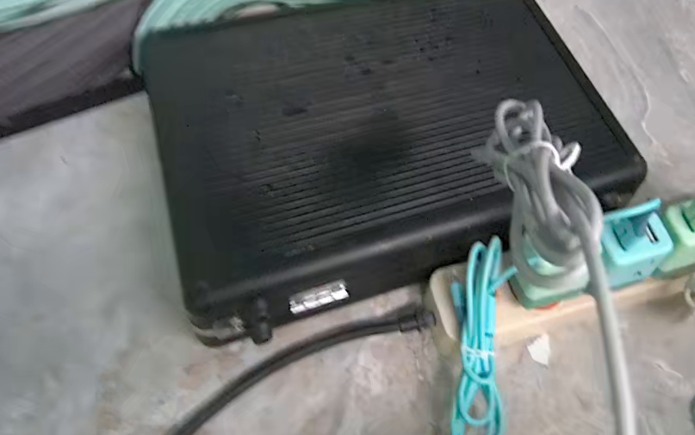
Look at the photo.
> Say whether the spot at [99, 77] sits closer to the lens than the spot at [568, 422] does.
No
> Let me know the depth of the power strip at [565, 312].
350 millimeters
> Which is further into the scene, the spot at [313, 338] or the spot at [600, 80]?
The spot at [600, 80]
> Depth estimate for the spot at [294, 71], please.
386 millimeters
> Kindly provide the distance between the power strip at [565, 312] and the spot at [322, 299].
149 millimeters
